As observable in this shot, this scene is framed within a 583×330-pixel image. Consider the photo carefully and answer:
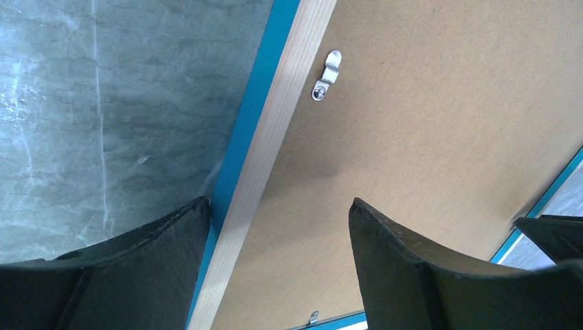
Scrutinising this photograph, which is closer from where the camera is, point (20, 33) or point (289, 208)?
point (20, 33)

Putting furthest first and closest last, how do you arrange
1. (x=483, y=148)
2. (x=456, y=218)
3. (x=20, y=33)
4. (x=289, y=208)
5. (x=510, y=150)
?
1. (x=456, y=218)
2. (x=510, y=150)
3. (x=483, y=148)
4. (x=289, y=208)
5. (x=20, y=33)

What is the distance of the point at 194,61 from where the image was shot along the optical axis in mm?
116

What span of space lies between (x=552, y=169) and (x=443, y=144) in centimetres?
24.8

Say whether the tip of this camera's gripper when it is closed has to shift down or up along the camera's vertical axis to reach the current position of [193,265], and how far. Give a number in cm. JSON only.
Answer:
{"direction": "down", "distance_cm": 2.3}

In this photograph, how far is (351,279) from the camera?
0.253 m

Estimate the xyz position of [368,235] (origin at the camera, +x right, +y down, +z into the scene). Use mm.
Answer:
(29, 25, 110)

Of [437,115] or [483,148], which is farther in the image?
[483,148]

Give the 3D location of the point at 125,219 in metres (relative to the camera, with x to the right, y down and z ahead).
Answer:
(-0.076, 0.024, 0.136)

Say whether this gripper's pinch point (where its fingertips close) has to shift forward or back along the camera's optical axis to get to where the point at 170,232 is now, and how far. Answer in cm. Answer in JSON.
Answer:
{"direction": "back", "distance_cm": 5.0}

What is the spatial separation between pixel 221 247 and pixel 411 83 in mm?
136

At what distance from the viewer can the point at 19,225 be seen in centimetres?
11.6

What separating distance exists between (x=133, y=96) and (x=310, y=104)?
75mm

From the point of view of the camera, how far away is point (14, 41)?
0.089 metres

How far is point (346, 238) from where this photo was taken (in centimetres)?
21.5

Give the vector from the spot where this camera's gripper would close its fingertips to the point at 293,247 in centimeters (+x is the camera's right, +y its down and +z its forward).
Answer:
(0.8, 3.5, 4.4)

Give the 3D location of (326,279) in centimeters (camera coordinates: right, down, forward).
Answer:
(2.8, 8.8, 23.3)

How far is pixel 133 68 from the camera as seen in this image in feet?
0.351

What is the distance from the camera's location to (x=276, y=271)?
0.199 meters

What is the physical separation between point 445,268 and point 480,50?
0.165m

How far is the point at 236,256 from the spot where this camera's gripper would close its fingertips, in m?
0.045

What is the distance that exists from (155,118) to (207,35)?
3.9cm

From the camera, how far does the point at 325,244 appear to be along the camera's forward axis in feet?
0.680

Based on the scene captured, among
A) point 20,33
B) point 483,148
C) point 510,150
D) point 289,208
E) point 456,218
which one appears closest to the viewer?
point 20,33

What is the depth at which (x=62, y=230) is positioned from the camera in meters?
0.125

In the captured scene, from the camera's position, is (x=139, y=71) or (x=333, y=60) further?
(x=333, y=60)

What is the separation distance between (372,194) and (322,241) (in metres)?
0.047
